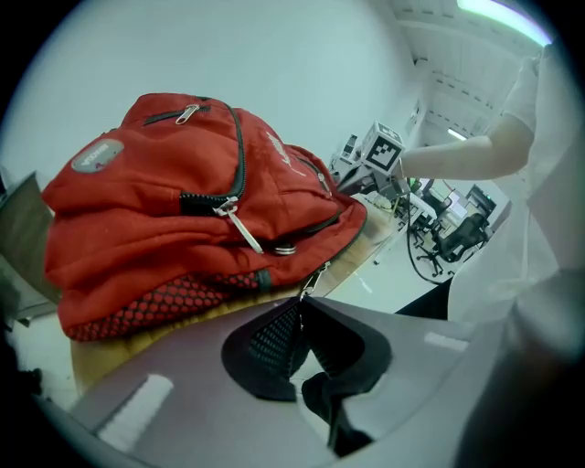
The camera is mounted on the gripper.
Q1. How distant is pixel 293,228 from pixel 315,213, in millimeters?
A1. 40 mm

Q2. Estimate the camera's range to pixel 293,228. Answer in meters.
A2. 0.136 m

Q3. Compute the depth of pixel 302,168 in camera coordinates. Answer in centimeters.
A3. 18.8 cm

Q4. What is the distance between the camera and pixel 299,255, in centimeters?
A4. 14.1 cm

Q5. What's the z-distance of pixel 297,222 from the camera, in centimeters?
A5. 13.5 cm

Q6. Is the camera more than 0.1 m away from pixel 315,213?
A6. yep

